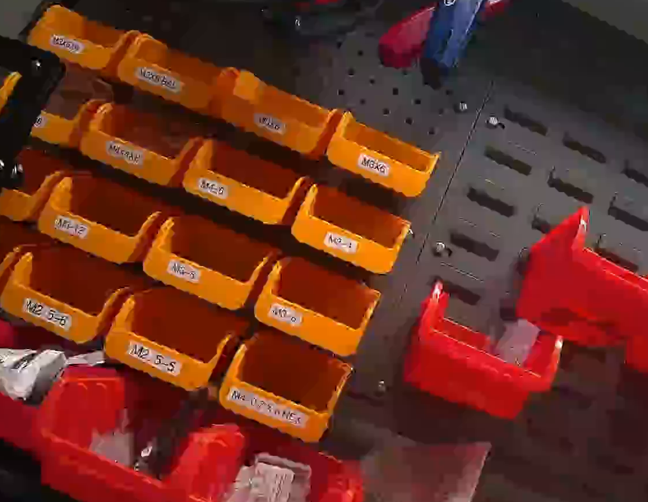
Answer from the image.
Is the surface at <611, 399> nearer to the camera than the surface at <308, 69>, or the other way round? surface at <611, 399>
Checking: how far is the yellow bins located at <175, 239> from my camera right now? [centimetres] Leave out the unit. 52.0
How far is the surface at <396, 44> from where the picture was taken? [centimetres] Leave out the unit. 53.5
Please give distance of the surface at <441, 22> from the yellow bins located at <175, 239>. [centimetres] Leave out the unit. 30.0
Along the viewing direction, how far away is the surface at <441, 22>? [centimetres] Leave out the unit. 50.5
